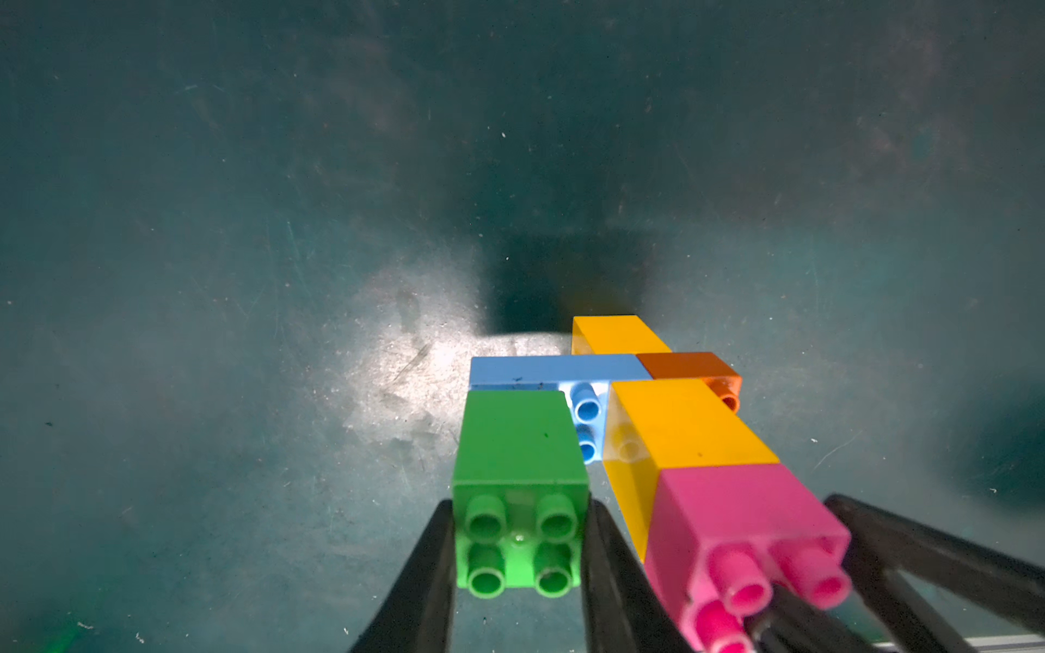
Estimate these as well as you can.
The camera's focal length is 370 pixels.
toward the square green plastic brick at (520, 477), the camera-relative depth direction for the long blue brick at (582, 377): closer
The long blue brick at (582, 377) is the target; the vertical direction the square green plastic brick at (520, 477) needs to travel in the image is up.
